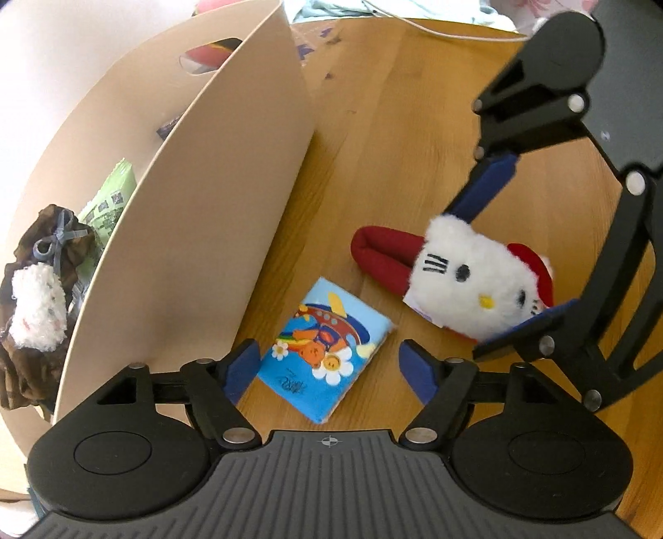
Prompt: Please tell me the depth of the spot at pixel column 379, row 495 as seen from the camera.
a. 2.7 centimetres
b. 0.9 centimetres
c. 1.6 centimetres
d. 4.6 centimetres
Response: d. 4.6 centimetres

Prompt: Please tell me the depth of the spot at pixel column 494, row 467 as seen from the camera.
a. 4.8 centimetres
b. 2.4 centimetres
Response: a. 4.8 centimetres

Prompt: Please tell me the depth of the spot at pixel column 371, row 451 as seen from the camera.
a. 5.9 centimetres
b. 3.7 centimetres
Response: a. 5.9 centimetres

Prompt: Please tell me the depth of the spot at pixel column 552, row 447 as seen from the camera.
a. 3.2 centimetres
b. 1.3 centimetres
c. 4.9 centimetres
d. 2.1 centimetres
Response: c. 4.9 centimetres

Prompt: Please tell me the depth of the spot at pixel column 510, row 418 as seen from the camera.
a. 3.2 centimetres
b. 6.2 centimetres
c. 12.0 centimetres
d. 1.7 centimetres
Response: b. 6.2 centimetres

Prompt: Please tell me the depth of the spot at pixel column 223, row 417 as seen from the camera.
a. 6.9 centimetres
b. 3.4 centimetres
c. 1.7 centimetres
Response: a. 6.9 centimetres

